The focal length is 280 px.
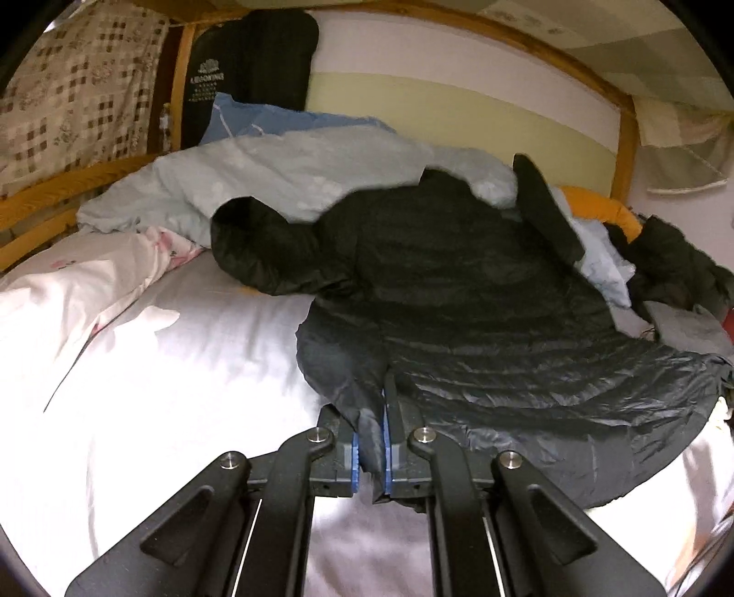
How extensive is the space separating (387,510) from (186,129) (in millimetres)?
1231

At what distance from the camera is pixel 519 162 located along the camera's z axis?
2.131 feet

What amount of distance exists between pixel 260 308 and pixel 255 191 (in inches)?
11.30

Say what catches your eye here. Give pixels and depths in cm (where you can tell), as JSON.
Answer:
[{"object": "floral pillow", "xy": [82, 280]}, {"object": "rumpled pale blue duvet", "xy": [297, 179], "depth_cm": 54.4}, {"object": "checked curtain", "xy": [68, 92]}, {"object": "white sheet", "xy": [183, 377], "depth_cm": 25.5}]

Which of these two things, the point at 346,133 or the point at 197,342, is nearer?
the point at 197,342

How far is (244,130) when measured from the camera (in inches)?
28.23

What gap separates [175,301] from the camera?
37.6 cm

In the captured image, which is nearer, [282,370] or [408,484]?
[408,484]

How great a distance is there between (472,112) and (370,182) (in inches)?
25.03

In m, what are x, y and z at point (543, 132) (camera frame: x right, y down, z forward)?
(0.730, -0.698, 0.796)

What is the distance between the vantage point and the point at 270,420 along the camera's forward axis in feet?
0.768

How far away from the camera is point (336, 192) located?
542 millimetres

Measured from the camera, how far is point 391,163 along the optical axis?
0.603 m

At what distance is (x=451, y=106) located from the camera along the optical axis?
31.16 inches

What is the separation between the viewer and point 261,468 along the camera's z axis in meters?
0.067

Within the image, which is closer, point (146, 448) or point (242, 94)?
point (146, 448)

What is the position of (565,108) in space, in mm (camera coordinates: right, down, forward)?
(853, -826, 722)

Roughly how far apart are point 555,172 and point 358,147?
87.3 centimetres
